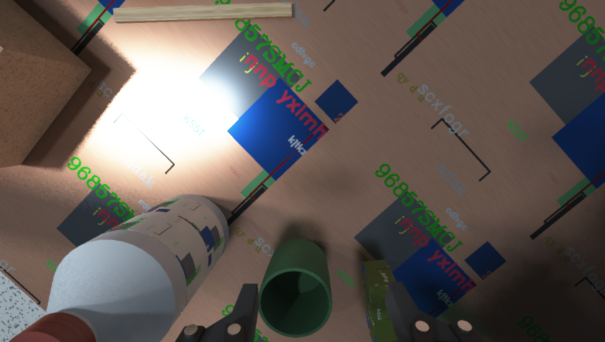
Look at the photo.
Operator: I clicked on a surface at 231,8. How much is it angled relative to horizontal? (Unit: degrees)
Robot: around 0°
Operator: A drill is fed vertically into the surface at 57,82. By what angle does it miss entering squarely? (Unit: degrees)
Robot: around 90°
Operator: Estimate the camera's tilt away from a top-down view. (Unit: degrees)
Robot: around 9°
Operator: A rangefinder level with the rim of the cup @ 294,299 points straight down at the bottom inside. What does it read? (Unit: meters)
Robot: around 0.055 m
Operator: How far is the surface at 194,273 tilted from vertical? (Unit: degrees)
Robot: around 0°
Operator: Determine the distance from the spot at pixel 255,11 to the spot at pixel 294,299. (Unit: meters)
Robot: around 0.237 m
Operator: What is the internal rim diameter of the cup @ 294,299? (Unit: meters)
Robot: around 0.048 m
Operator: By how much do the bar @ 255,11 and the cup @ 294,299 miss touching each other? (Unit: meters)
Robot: around 0.182 m
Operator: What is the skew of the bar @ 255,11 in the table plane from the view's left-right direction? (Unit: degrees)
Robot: around 1°
